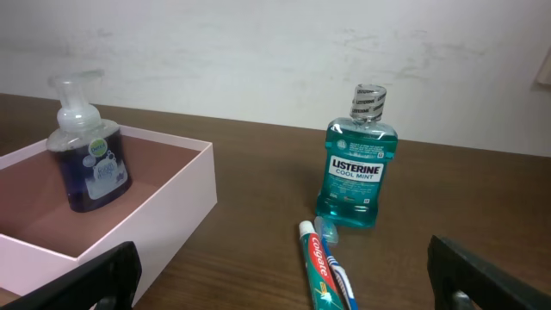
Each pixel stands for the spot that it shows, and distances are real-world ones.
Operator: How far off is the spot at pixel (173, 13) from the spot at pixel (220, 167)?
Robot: ~35.0 cm
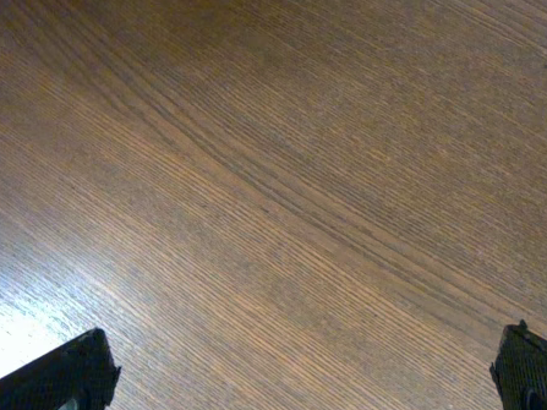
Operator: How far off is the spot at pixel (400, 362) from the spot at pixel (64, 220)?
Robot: ~23.3 cm
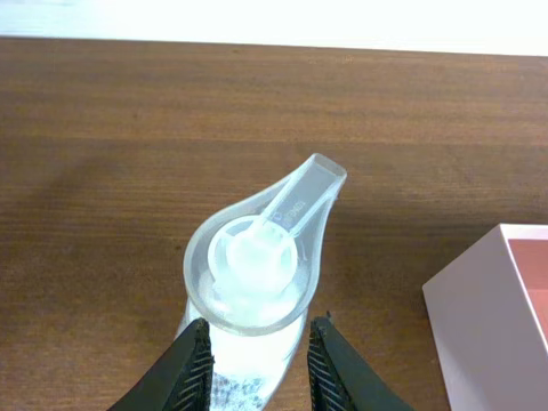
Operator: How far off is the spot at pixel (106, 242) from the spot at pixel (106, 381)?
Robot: ~9.8 cm
